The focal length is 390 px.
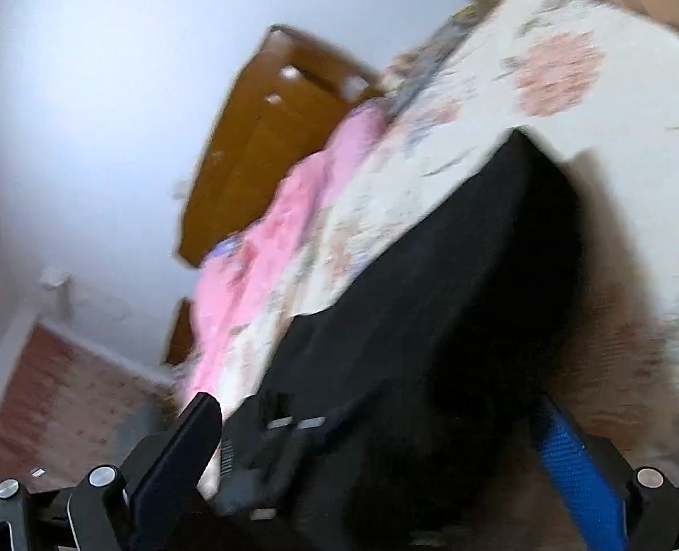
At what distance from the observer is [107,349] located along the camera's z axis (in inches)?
163.65

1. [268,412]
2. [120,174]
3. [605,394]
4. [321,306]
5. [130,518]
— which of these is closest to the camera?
[130,518]

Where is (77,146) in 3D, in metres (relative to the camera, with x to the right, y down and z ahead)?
(-1.873, -0.927, 2.151)

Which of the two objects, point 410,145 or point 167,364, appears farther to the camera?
point 167,364

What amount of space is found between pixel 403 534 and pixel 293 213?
1.43 m

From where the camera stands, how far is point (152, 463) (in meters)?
0.07

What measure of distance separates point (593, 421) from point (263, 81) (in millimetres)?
1948

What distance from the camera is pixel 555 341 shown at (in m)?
0.15

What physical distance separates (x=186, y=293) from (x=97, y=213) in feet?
3.46

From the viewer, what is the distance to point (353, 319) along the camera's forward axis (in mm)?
327

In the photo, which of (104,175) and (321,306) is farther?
(104,175)

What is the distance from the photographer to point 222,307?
5.705ft

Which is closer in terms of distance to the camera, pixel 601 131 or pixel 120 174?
pixel 601 131

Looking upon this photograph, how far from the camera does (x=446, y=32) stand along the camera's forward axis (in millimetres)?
1346

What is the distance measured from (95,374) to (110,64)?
363.1 centimetres

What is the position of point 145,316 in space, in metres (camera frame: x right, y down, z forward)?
(-1.973, 0.387, 3.526)

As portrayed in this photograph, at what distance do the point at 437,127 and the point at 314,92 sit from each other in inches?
57.98

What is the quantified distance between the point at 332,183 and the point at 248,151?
0.83m

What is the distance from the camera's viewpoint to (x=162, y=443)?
0.08 metres

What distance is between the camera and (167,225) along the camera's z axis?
261.9cm

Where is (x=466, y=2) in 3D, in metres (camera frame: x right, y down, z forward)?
(0.552, -1.277, 1.381)

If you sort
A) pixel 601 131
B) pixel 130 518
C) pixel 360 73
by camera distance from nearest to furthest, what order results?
1. pixel 130 518
2. pixel 601 131
3. pixel 360 73

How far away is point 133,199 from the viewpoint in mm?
2475
